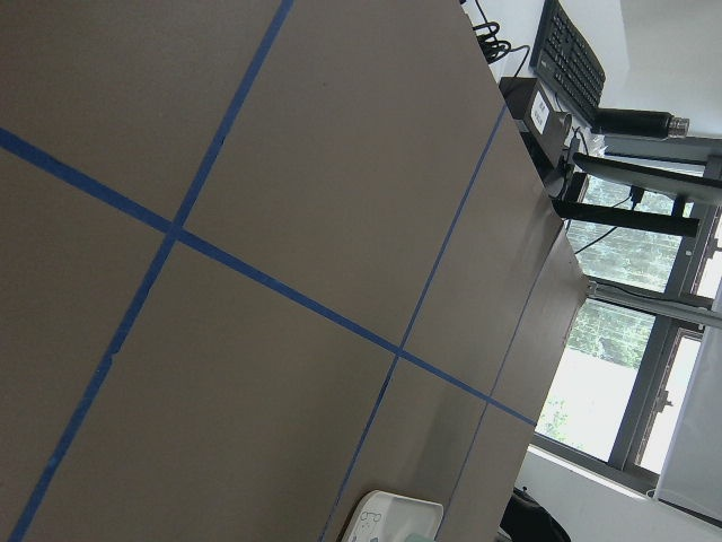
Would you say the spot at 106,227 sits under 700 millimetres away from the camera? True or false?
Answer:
True
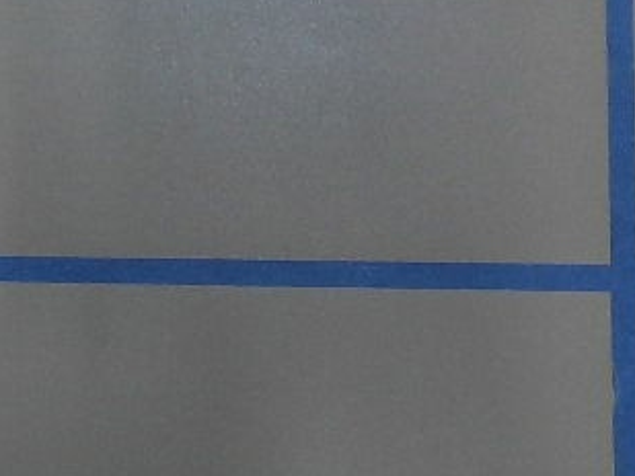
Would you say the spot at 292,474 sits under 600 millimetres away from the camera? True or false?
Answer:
True
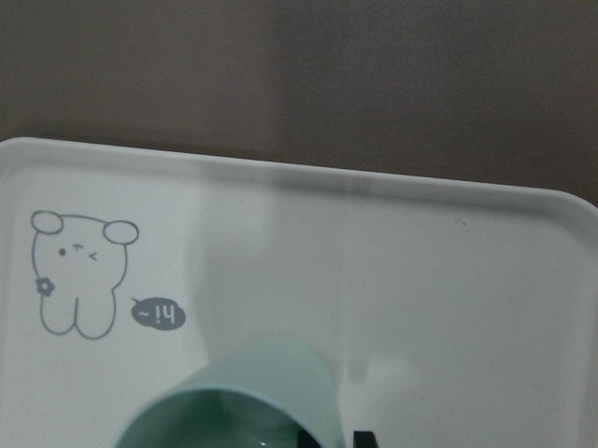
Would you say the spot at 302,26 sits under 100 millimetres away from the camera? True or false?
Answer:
False
